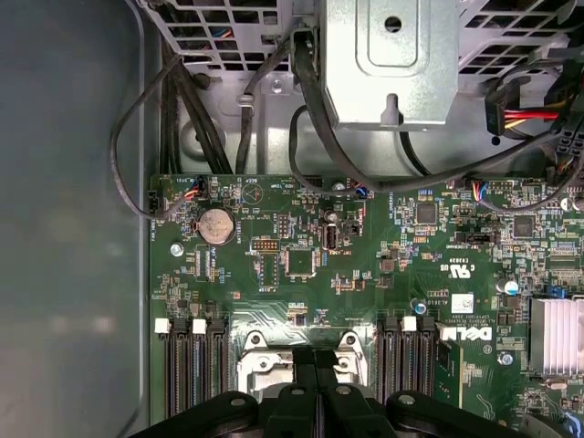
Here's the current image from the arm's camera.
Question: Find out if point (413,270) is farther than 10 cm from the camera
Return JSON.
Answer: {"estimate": true}

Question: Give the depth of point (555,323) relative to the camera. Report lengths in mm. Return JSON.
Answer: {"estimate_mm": 201}

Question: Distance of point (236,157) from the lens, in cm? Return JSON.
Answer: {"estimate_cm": 22.4}

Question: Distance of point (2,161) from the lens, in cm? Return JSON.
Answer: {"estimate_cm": 10.5}

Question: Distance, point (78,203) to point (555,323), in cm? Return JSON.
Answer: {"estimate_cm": 25.0}

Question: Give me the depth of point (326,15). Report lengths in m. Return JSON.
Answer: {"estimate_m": 0.129}

